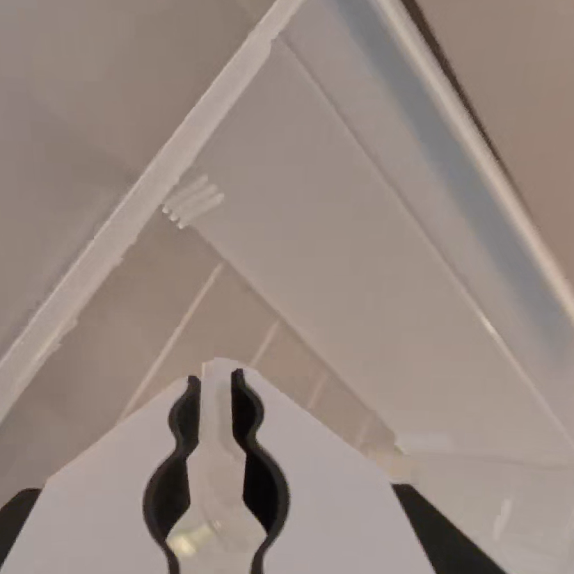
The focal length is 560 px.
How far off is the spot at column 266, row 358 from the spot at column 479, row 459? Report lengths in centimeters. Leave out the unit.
11.0
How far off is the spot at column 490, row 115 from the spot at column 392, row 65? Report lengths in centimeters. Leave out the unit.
22.9
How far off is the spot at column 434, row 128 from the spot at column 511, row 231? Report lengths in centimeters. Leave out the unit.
3.6
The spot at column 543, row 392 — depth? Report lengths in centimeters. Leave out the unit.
20.7
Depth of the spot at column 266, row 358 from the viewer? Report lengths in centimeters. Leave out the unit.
23.3
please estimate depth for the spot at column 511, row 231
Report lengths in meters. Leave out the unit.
0.168
